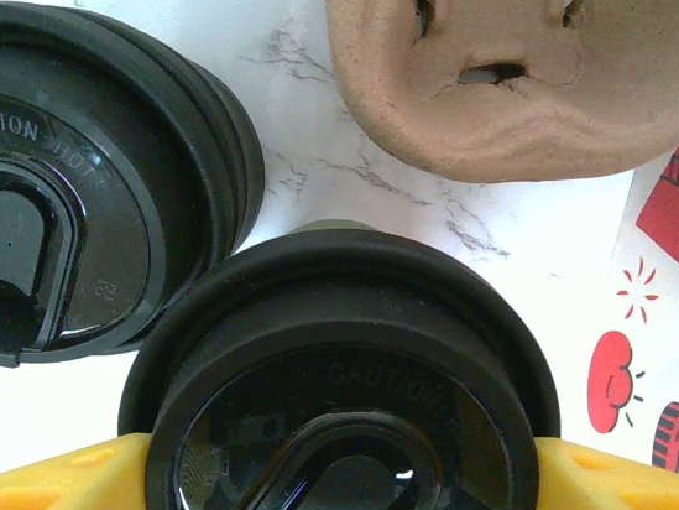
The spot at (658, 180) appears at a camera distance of 0.179 m.
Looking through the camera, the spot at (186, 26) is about 0.178 m away.
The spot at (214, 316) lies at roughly 0.089 m from the camera.
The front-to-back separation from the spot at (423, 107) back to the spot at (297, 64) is 0.043 m.
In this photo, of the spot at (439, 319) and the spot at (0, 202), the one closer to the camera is the spot at (439, 319).
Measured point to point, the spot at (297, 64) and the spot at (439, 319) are 0.133 m apart.
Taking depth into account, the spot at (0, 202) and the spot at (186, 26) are 0.105 m apart.
